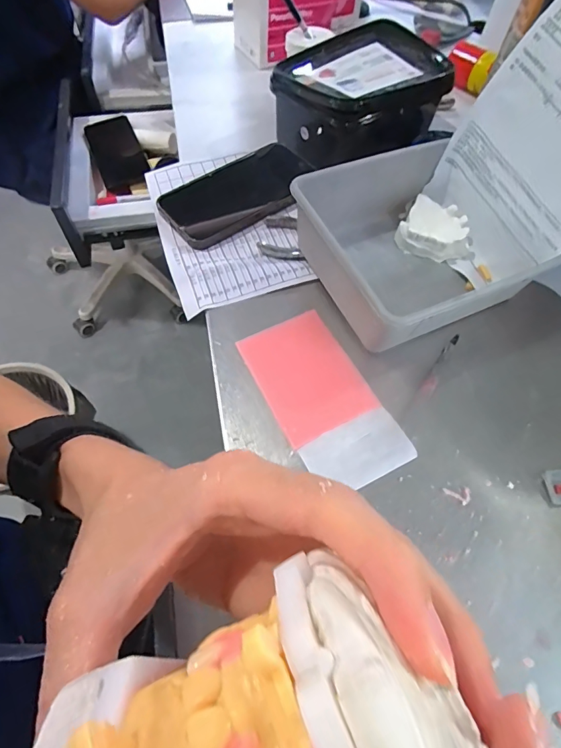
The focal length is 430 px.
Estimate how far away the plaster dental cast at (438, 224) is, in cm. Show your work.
Edges: (394, 237), (470, 237)
Real size ~ 7.1 cm
Size in pixels = 470 - 394 = 76 px
Distance from the camera = focal length * real size / size in pixels = 430 * 7.1 / 76 = 40.2 cm
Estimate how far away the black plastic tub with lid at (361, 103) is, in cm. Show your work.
Edges: (276, 122), (452, 64)
Real size ~ 20.6 cm
Size in pixels = sqrt((452 - 276)**2 + (122 - 64)**2) = 185 px
Distance from the camera = focal length * real size / size in pixels = 430 * 20.6 / 185 = 47.9 cm
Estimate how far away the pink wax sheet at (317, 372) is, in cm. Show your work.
Edges: (278, 325), (336, 428)
Real size ~ 9.2 cm
Size in pixels = sqrt((336 - 278)**2 + (428 - 325)**2) = 118 px
Distance from the camera = focal length * real size / size in pixels = 430 * 9.2 / 118 = 33.5 cm
